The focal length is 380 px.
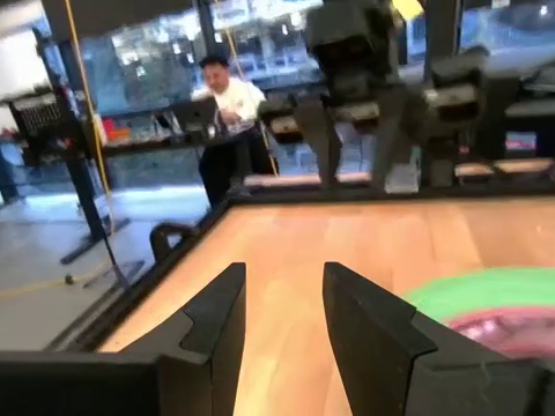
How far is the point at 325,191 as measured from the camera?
0.687m

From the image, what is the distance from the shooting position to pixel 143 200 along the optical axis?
366.5cm

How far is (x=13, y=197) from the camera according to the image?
4145 millimetres

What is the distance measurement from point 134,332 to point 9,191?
15.621 feet

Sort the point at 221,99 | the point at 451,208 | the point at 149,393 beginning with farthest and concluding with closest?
the point at 221,99
the point at 451,208
the point at 149,393

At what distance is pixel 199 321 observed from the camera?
6.7 centimetres

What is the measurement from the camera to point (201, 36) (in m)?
3.248

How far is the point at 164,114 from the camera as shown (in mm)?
2341

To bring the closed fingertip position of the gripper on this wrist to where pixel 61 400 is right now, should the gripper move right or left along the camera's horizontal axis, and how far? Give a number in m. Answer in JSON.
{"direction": "left", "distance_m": 0.022}

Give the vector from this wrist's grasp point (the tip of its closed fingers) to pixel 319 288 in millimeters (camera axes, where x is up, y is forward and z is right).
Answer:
(-71, 321, 46)

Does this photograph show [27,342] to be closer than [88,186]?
Yes

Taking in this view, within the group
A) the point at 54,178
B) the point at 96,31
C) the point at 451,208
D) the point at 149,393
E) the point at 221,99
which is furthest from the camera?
the point at 54,178

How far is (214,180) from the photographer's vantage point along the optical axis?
8.062ft

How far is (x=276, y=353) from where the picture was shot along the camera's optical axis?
1.119 ft

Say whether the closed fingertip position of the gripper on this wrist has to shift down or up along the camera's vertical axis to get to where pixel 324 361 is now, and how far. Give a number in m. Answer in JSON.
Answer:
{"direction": "down", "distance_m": 0.112}

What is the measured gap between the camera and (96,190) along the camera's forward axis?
3.104m

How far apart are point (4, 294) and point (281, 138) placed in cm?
275.5

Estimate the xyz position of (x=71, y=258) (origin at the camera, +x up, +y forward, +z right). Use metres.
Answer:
(-0.377, 2.681, -1.551)

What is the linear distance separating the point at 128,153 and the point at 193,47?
60.98 inches

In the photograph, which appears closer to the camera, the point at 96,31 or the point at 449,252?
the point at 449,252

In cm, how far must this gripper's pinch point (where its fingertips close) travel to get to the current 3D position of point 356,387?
3.7

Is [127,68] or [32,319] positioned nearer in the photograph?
[32,319]

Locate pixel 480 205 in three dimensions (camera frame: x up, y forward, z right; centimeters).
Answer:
(0.4, 57.3, 29.8)

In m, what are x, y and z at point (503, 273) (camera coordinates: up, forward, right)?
(-0.057, 0.337, 0.194)

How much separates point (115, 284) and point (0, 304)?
74.9 centimetres

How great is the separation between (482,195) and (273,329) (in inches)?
16.20

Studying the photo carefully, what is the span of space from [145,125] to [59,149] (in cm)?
57.7
